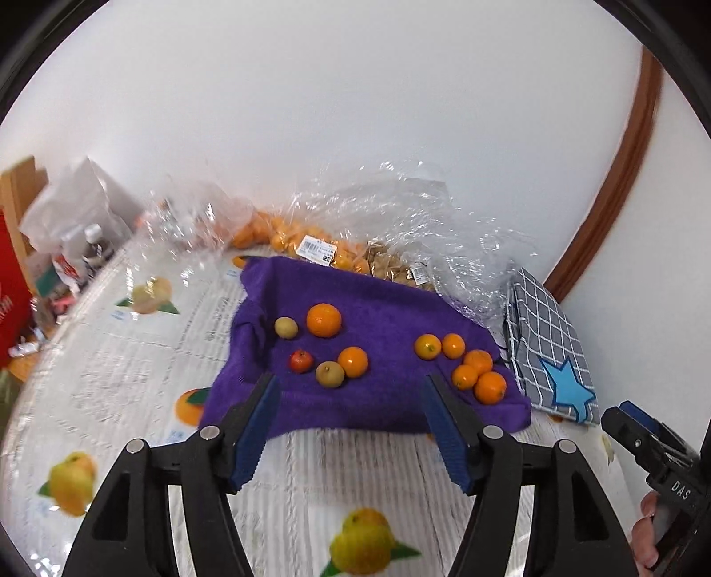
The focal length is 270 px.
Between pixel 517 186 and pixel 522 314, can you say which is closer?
pixel 522 314

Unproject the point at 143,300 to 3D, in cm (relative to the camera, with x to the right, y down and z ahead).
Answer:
(-24.5, -1.0, 25.5)

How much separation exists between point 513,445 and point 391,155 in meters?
0.476

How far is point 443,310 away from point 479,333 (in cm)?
6.8

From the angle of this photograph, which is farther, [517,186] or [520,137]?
[517,186]

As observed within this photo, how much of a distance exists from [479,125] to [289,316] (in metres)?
0.468

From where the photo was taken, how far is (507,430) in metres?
0.275

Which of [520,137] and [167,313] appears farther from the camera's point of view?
[520,137]

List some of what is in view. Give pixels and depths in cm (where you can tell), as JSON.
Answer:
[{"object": "purple towel", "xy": [369, 400]}, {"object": "brownish-green fruit", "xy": [330, 374], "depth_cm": 25.6}, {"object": "small red fruit", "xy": [301, 361], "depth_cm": 26.0}]

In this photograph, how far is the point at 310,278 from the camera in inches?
14.36

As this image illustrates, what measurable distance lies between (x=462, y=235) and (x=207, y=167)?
0.471 m

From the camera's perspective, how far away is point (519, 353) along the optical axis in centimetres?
38.7

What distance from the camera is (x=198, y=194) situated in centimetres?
32.2

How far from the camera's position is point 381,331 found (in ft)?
1.173

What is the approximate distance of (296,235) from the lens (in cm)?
43.3

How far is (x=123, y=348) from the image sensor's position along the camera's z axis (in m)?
0.210

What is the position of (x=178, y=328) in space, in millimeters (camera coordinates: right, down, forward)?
(-189, 22, 257)

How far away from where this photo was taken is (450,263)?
44.2cm
